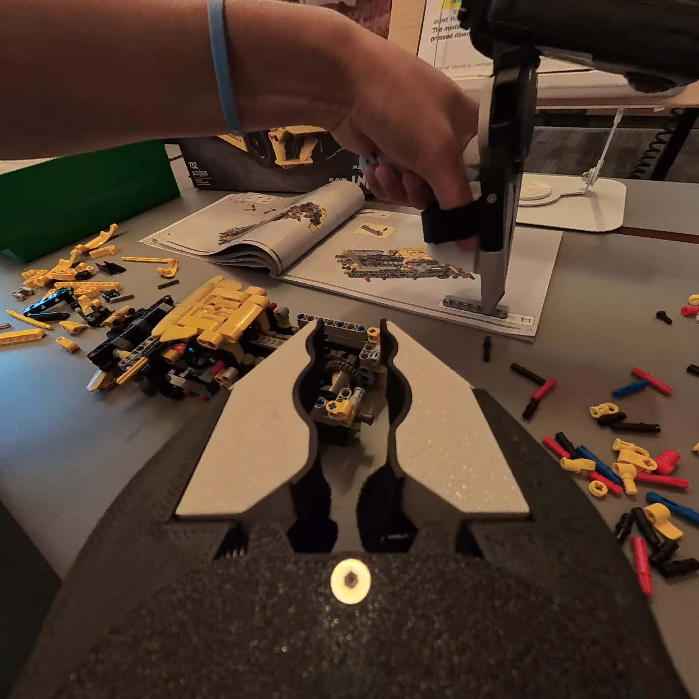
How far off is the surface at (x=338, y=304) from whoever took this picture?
12.5 in
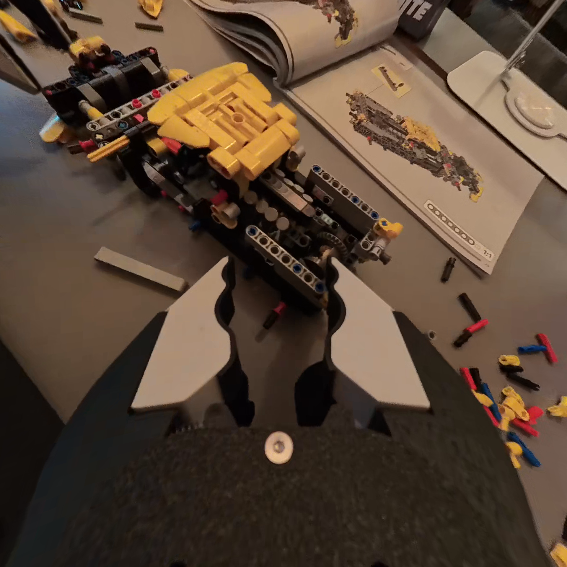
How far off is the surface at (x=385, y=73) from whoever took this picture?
10.9 in
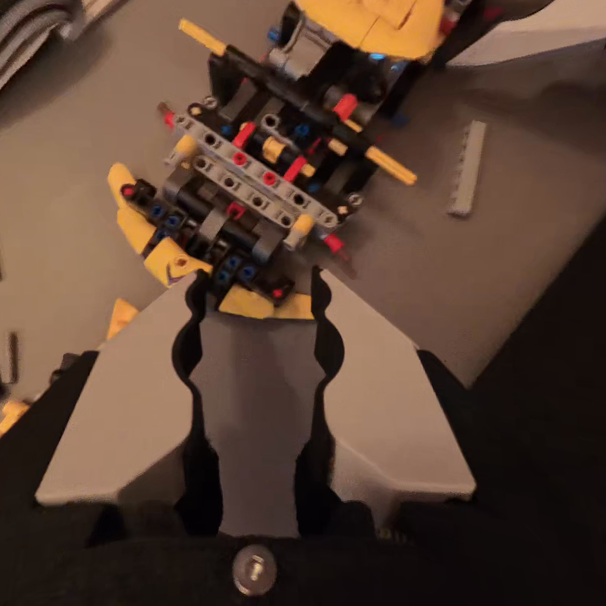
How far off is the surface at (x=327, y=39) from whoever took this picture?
6.5 in
